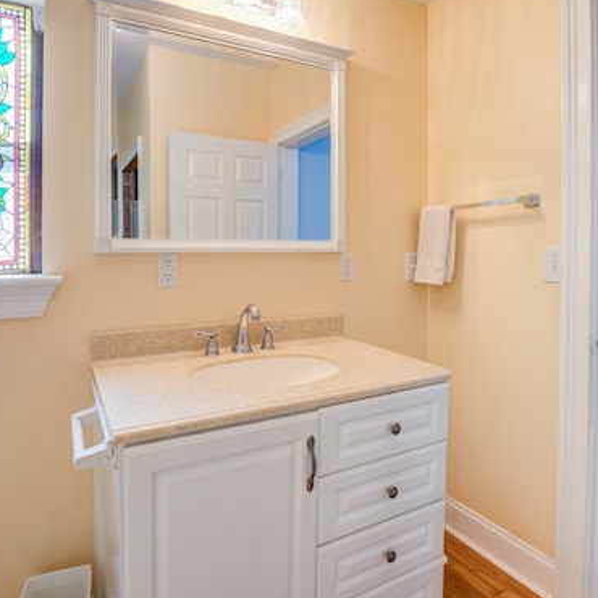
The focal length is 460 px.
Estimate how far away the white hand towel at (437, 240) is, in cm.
185.1
